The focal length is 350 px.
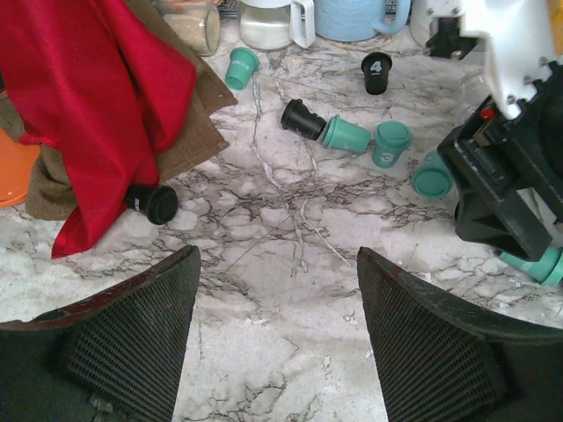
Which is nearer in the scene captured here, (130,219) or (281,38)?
(130,219)

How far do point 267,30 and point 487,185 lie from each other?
0.34 m

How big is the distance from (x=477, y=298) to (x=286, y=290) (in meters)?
0.16

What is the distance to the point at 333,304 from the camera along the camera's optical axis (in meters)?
0.29

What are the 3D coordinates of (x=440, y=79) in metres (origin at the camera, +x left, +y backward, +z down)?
(-0.200, -0.431, -0.167)

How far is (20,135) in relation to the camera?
34.6 cm

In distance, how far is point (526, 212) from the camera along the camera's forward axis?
22.1 cm

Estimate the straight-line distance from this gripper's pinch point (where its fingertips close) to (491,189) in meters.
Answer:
0.15

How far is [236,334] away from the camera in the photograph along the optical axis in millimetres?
273

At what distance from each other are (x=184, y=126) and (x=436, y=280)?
0.30 m

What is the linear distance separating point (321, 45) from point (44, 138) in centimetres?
35.0

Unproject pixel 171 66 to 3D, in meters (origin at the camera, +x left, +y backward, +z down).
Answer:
(0.106, -0.331, -0.141)

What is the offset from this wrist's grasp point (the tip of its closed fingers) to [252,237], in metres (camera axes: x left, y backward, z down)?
(0.020, -0.167, 0.005)

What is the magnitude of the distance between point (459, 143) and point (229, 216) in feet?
0.67

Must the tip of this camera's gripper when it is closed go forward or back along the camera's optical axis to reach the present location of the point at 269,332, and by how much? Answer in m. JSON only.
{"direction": "forward", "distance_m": 0.124}

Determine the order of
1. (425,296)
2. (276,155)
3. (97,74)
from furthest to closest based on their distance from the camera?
(276,155)
(97,74)
(425,296)

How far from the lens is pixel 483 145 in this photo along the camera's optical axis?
0.676ft

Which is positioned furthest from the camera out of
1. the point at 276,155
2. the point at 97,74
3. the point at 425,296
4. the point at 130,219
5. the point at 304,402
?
the point at 276,155

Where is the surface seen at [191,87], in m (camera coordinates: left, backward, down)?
(0.094, -0.359, -0.131)

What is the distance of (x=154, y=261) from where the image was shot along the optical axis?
304mm

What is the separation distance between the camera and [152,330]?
0.308 feet

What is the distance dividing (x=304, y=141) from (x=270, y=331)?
0.669 feet

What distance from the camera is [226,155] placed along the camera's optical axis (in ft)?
1.20

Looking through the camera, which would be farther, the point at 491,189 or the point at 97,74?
the point at 97,74

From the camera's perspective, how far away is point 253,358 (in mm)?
264

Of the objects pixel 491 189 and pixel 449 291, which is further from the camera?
pixel 449 291

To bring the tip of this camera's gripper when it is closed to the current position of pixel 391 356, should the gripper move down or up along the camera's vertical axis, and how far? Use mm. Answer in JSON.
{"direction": "down", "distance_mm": 27}
